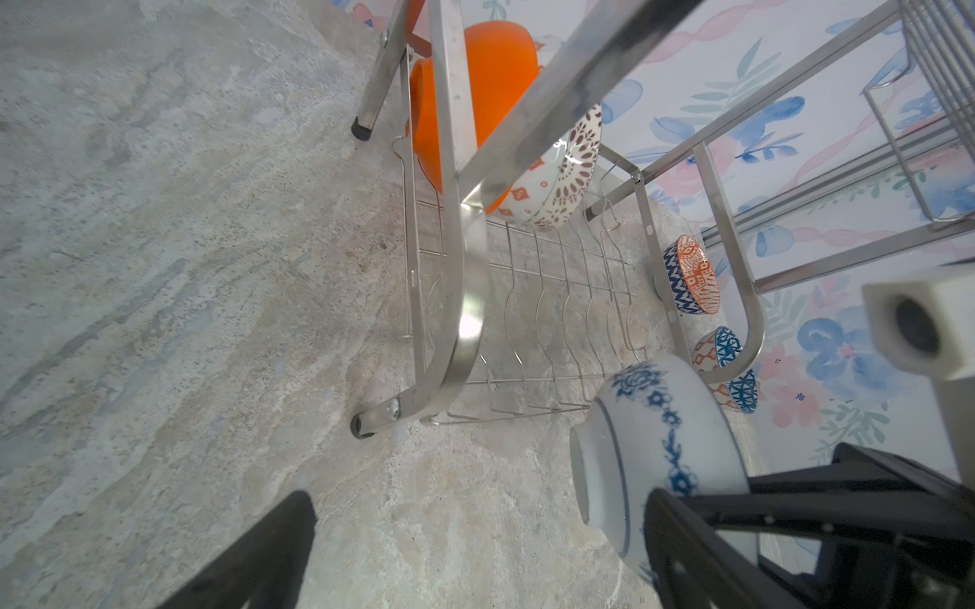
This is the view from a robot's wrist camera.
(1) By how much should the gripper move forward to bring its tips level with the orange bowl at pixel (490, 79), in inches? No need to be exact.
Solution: 7 inches
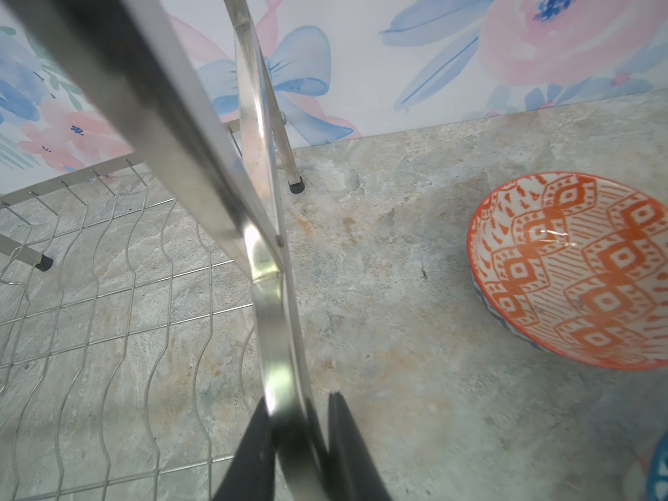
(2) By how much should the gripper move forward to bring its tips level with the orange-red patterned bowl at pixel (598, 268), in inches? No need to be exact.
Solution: 4 inches
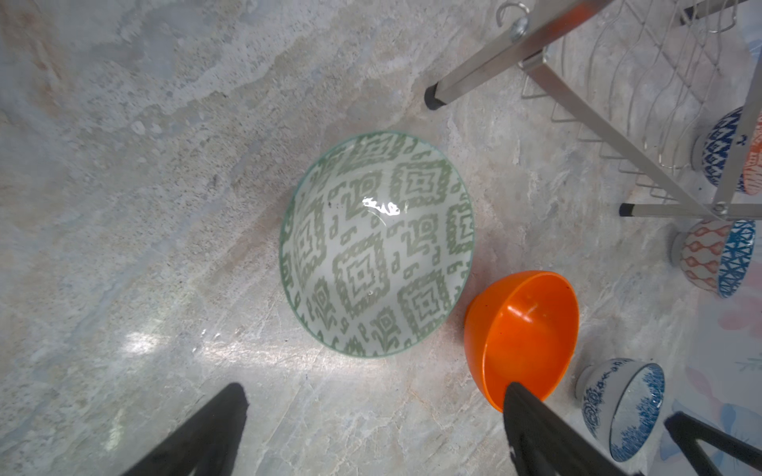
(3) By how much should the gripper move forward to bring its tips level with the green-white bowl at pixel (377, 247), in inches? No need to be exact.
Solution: 5 inches
